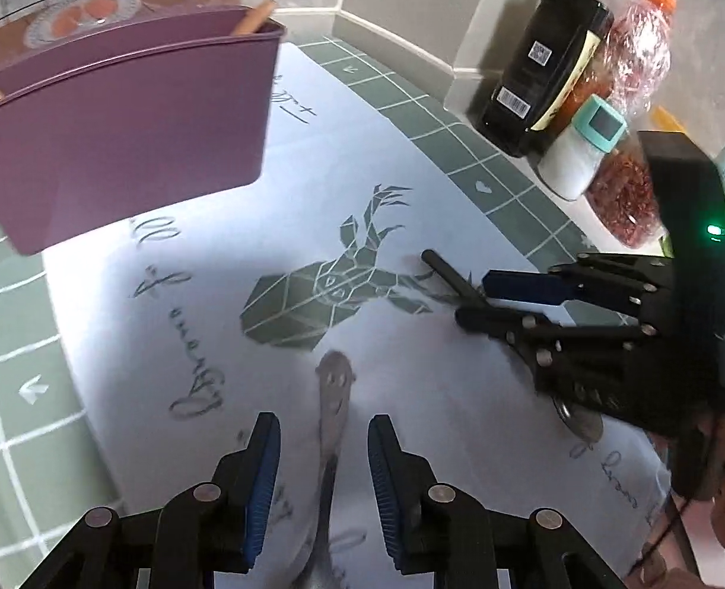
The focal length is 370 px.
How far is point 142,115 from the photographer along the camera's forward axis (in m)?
0.14

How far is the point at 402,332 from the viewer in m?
0.20

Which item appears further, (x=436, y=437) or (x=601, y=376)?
(x=436, y=437)

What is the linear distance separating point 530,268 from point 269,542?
9.86 inches

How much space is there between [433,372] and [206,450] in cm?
12.2

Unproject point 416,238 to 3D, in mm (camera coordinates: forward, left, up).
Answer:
(243, -36, 38)

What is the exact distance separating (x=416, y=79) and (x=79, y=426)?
1.384ft

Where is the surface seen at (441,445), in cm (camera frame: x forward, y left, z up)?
(17.0, -4.1, -7.5)

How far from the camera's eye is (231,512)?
67mm

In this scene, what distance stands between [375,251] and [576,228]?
20.0 centimetres

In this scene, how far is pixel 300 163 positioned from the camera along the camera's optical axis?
0.835 feet

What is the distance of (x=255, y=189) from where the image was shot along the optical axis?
0.753ft

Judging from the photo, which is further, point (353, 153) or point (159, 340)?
point (353, 153)

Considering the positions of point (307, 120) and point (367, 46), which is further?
point (367, 46)

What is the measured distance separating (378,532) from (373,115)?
32.4cm

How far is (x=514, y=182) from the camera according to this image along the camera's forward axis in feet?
1.01

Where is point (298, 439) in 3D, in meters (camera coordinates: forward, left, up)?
(0.153, 0.028, -0.065)

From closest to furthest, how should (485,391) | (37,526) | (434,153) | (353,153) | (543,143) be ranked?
(37,526) < (485,391) < (353,153) < (434,153) < (543,143)

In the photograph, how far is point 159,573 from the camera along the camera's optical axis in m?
0.04

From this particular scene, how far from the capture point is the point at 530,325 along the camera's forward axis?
0.17 metres

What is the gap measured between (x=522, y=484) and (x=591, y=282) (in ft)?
0.39

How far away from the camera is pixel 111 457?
0.12 meters

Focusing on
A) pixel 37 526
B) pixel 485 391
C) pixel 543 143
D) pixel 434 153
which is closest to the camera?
pixel 37 526
